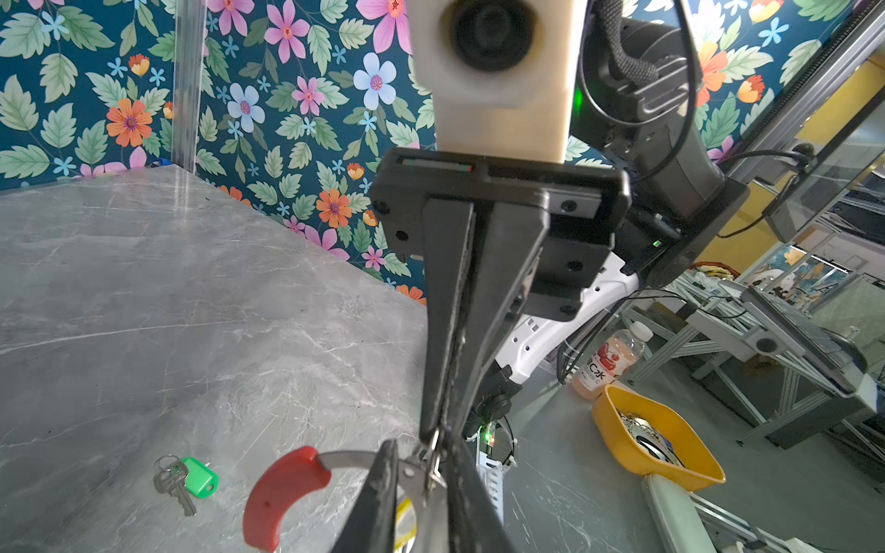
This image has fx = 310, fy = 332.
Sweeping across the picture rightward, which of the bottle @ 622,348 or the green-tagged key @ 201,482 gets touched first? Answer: The green-tagged key.
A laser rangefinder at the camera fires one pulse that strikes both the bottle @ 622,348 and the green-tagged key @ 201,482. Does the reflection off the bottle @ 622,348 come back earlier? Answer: No.
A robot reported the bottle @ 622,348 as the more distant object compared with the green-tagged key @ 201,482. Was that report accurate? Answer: Yes.
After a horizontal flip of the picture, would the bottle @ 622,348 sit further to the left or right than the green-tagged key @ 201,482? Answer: Left.
